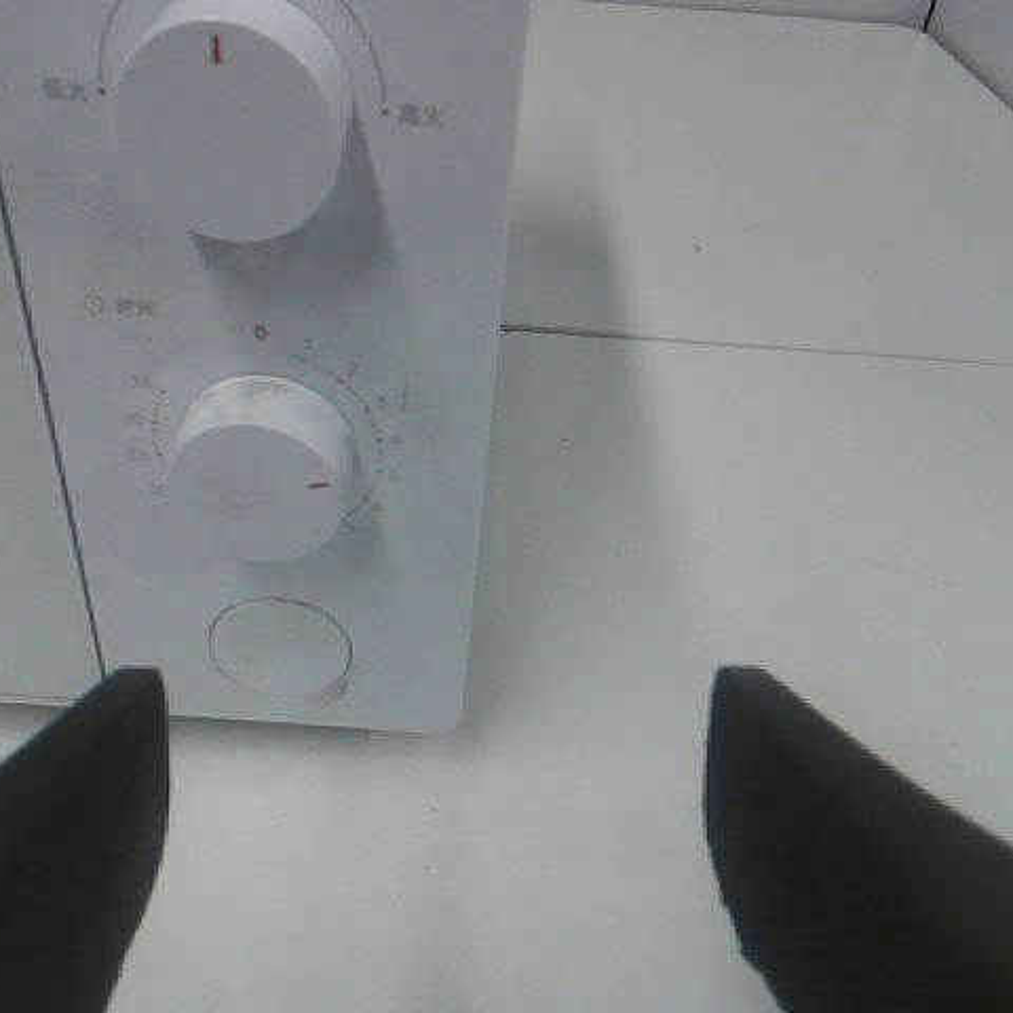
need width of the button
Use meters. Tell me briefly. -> The width of the button is 0.035m.
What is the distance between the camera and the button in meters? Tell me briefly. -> The button sits 0.260m from the camera.
